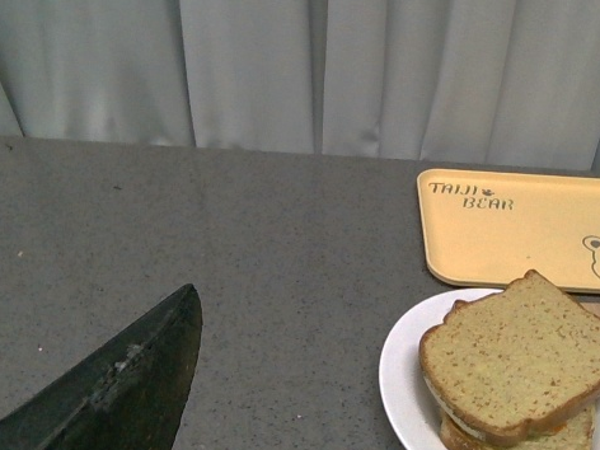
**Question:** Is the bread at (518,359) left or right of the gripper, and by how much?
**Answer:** 4.0in to the right

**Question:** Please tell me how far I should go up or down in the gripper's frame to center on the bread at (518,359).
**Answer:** 8.1in down

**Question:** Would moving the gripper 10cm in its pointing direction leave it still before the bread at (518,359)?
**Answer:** yes

